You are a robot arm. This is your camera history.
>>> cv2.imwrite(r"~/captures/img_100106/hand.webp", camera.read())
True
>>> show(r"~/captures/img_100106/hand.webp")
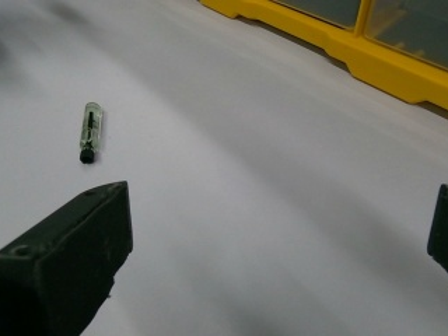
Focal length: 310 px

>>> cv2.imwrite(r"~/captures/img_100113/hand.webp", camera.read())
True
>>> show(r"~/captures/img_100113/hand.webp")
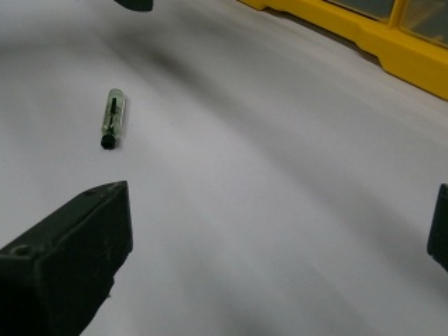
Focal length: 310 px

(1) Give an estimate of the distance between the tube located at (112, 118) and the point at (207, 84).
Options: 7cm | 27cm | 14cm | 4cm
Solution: 7cm
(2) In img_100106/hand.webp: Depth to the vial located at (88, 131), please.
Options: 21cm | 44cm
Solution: 21cm
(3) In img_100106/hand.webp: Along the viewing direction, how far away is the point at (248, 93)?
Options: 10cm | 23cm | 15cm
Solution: 23cm
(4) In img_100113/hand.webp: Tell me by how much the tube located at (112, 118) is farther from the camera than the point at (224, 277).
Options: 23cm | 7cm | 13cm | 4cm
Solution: 7cm
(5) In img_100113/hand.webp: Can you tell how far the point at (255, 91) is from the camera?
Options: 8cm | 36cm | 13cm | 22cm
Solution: 22cm
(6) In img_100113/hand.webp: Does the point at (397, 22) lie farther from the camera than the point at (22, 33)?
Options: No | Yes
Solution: No
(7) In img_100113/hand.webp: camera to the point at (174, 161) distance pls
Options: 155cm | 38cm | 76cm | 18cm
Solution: 18cm
